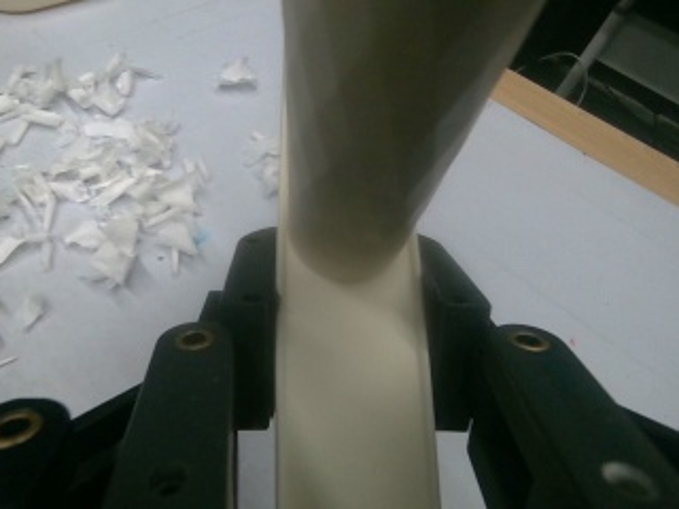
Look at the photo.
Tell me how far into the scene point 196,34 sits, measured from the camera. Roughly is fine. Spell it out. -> Thirty-six centimetres
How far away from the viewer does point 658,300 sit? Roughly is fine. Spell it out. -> Twenty-nine centimetres
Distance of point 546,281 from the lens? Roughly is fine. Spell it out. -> Twenty-eight centimetres
